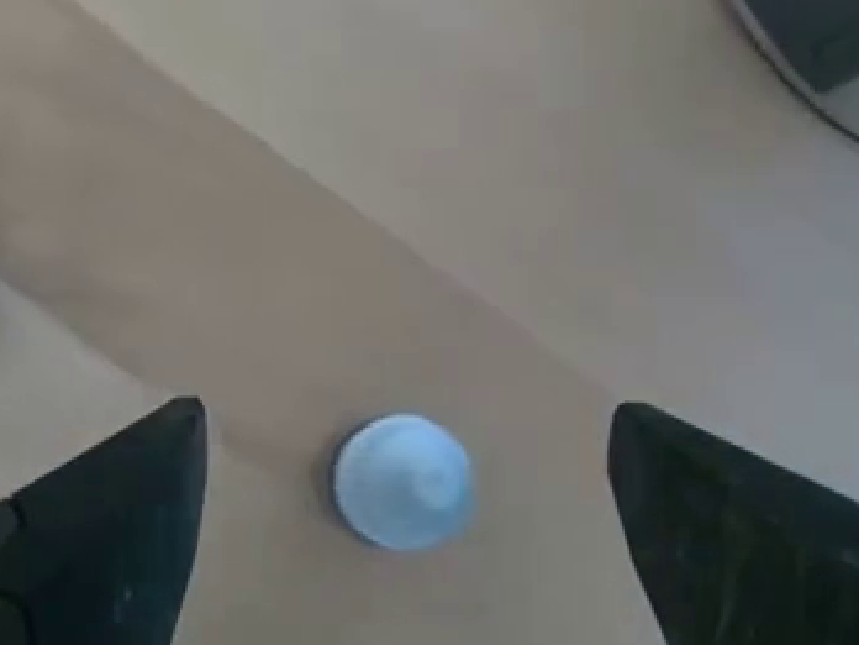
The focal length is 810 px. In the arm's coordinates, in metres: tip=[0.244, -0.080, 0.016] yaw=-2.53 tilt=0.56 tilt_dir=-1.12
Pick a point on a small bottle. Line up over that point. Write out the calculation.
Small bottle: pixel (403, 480)
Going straight down, the gripper lands at: (388, 456)
Error right in the image ≈ 0.002 m
Error up in the image ≈ -0.004 m
Image right, in the arm's axes = (cos(yaw), sin(yaw)) = (cos(-2.53), sin(-2.53)) = (-0.819, -0.574)
Image up, in the arm's axes = (-sin(yaw), cos(yaw)) = (0.574, -0.819)
Move = error right * image right + error up * image up = 0.002 * (-0.819, -0.574) + (-0.004) * (0.574, -0.819) = (-0.004, 0.002) m
Target = tip + move = (0.244, -0.080) + (-0.004, 0.002) = (0.240, -0.078) m
Length of the move = sqrt((-0.004)^2 + 0.002^2) = 0.004 m
Lined up before moving (within 0.02 m)? 0.004 < 0.02, so yes
